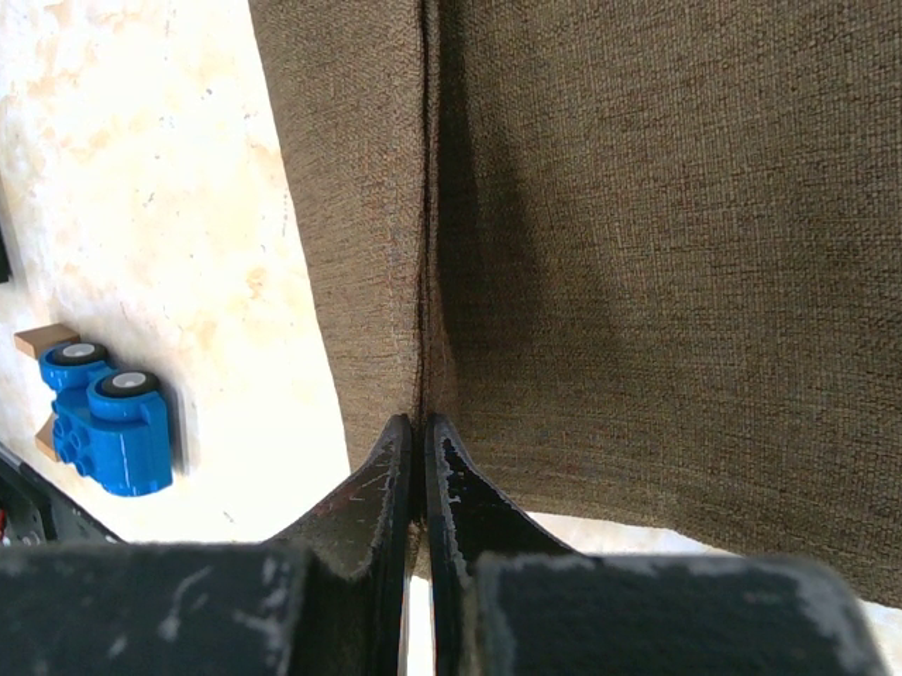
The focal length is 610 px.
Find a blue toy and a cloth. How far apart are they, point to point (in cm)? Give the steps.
Blue toy: pixel (107, 404), depth ≈ 28.2 cm
Cloth: pixel (651, 204), depth ≈ 13.8 cm
Offset across the image ≈ 21.1 cm
Depth offset = 28.2 - 13.8 = 14.4 cm
Total distance = √(offset across the image² + depth offset²) = √(21.1² + 14.4²) = 25.5 cm
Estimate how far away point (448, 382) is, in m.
0.17
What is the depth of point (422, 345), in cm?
15.4
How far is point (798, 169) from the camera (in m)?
0.12
